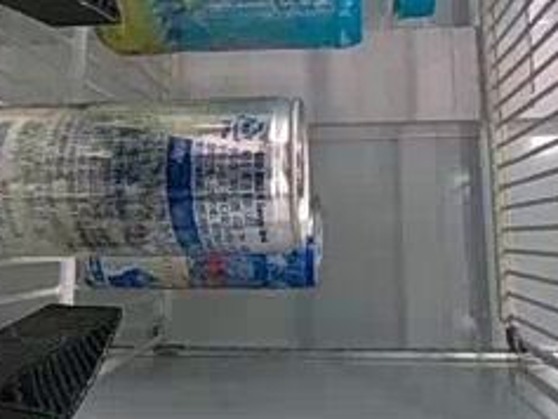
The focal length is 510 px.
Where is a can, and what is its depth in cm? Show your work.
Position in the image: (111, 180)
Edges: (93, 105), (96, 253)
Size in pixels = √((96 - 93)² + (253 - 105)²) = 148 px
Actual size ≈ 4.8 cm
Distance = focal length · actual size / size in pixels = 510 · 4.8 / 148 = 16.5 cm
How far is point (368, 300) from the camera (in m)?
0.43
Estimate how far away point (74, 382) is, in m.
0.14
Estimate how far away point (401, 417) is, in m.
0.26
